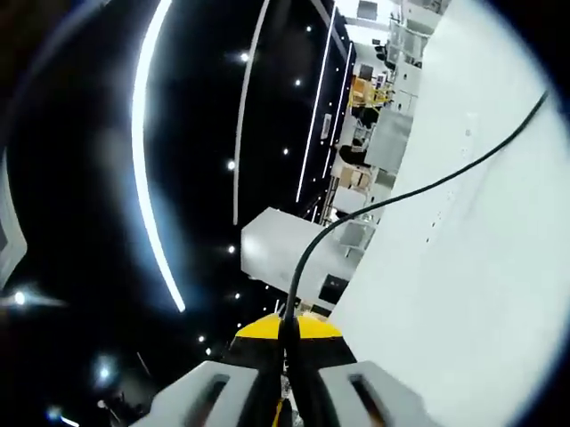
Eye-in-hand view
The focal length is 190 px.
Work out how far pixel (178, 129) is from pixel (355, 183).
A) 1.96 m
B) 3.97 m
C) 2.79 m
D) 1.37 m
C

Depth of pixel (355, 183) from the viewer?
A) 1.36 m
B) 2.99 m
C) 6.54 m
B

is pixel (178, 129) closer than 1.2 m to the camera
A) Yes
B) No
B

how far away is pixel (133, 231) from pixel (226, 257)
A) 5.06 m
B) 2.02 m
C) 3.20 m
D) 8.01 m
B

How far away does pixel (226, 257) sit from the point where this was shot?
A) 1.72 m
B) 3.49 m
B

